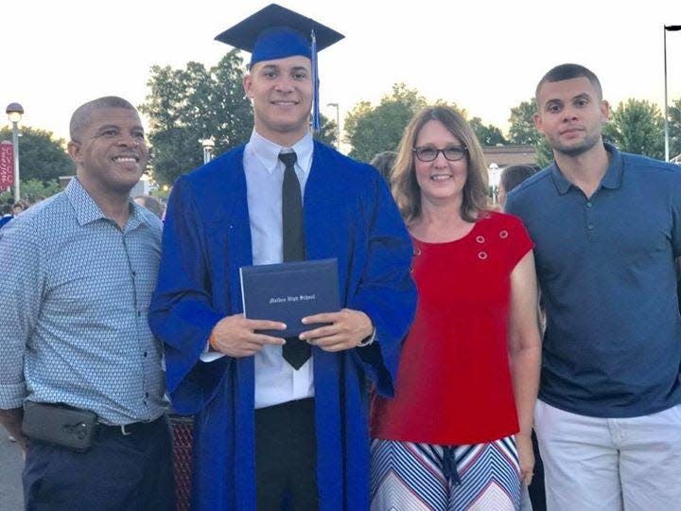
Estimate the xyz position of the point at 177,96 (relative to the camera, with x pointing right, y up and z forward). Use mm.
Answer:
(-10876, 10624, 53219)

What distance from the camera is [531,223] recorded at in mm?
3234

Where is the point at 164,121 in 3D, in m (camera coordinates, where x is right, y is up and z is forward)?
(-11.62, 8.82, 52.59)

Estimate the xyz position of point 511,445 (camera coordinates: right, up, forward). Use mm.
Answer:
(598, -664, 2797)

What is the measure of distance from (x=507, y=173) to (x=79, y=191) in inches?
126

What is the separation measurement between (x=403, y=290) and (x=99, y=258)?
3.42 feet

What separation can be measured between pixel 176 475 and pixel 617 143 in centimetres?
3240

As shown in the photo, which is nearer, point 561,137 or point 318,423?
point 318,423

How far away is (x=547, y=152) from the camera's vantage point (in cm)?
4569

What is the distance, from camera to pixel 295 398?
2.65m

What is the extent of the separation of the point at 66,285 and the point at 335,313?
936 millimetres

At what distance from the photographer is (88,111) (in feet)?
9.47

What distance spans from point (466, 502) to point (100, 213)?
160cm

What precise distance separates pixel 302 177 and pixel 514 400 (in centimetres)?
109

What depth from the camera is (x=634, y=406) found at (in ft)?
10.2

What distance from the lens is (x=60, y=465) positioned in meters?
2.68

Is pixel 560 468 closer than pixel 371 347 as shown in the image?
No

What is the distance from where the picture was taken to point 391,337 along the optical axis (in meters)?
2.59

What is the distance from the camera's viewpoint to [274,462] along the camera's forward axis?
265cm

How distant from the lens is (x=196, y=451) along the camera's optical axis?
8.87ft
